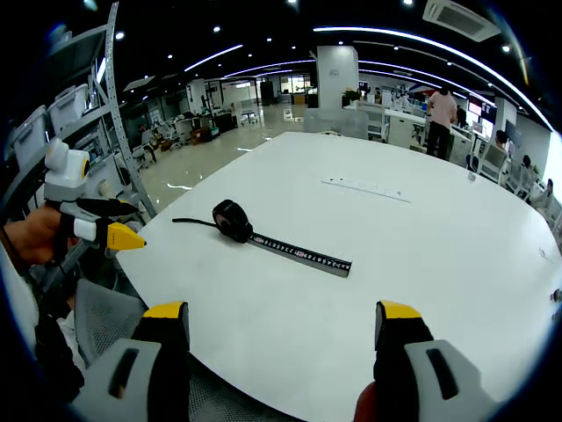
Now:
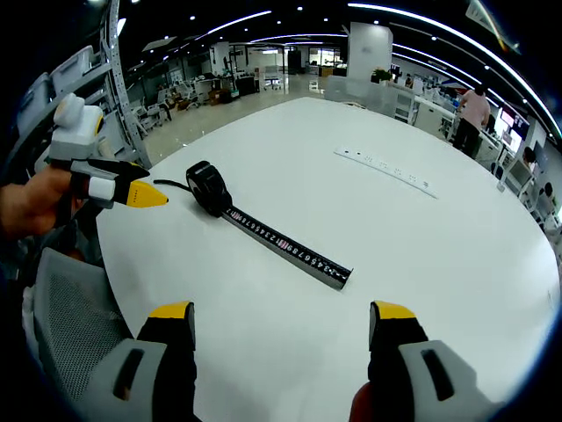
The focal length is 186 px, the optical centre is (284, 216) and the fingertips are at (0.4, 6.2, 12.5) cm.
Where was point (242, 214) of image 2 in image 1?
[264, 237]
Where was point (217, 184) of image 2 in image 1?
[242, 217]
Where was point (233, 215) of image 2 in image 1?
[256, 240]
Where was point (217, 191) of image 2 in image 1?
[242, 222]
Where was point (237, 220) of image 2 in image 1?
[260, 242]
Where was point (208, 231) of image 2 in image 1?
[238, 254]
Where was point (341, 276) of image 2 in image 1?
[345, 267]
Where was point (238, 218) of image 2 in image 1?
[261, 241]
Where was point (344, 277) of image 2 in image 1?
[347, 267]
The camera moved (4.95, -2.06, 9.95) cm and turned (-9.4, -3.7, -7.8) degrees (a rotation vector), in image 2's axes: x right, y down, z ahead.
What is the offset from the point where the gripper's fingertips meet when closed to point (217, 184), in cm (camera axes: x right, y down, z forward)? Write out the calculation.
Match in image 1: (242, 217)
Lens distortion: too large to triangulate
Estimated depth ≈ 28.9 cm
Right of the camera ≈ -11.1 cm
Down from the camera ≈ -5.3 cm
From the fingertips = (right, down, depth) - fingertips = (-11.1, -5.3, 28.9) - (0.4, 6.2, 12.5) = (-11.5, -11.5, 16.4) cm
Between the fingers? no
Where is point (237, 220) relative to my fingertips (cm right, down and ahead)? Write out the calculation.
Match in image 1: (260, 242)
Lens distortion: small
Corrected for the turn = (260, 242) rotated by (9.4, 3.7, 7.8) degrees = (271, 209)
Disparity in x = 271 - 237 = 34 px
Pixels from centre = 271 - 284 = -13 px
Depth = (focal length * move right - pixels from centre * move ahead) / disparity = (186 * 4.95 - (-13) * 9.95) / 34 = (920.7 - (-129.35)) / 34 = 1050.05 / 34 = 30.9 cm
Right of the camera ≈ -8.0 cm
Down from the camera ≈ 0.6 cm
From the fingertips = (right, down, depth) - fingertips = (-8.0, 0.6, 30.9) - (0.4, 6.2, 12.5) = (-8.4, -5.6, 18.4) cm
Between the fingers? no
